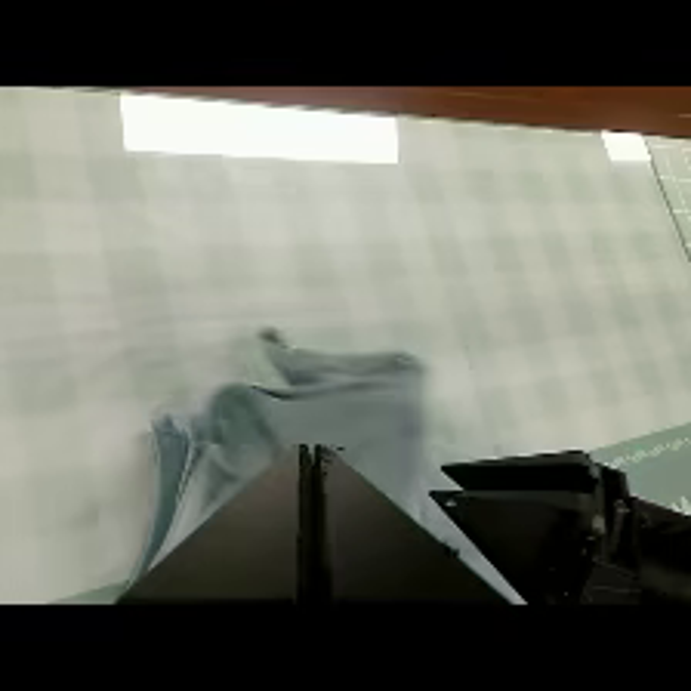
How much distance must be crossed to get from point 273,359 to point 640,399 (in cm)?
42.1

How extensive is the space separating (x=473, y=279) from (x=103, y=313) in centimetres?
35.6

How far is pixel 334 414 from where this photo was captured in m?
0.581

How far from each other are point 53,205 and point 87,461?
18.5 centimetres

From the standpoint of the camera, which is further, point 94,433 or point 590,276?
point 590,276

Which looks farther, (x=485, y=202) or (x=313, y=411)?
(x=485, y=202)

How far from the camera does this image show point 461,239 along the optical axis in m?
0.718

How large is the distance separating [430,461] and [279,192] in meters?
0.258

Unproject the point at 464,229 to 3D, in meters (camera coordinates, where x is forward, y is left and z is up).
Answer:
(0.724, -0.139, 0.125)

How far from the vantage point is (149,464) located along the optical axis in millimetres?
496

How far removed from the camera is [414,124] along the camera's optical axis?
2.427 ft

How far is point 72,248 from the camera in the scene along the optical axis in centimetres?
52.0

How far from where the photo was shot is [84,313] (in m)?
0.509

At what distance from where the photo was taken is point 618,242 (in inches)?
33.18

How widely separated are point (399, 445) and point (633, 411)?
0.300 meters

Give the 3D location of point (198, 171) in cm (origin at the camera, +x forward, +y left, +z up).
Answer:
(59.3, 9.8, 15.0)

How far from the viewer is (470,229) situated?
0.728 metres

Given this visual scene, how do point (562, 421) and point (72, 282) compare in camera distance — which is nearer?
point (72, 282)

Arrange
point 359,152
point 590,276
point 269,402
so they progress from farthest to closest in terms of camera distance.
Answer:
1. point 590,276
2. point 359,152
3. point 269,402

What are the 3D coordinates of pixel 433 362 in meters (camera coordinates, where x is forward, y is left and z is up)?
(0.648, -0.097, -0.004)

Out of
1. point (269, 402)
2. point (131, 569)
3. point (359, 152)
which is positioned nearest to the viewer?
point (131, 569)

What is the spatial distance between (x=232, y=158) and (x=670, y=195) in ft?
1.975

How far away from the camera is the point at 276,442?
1.798 ft
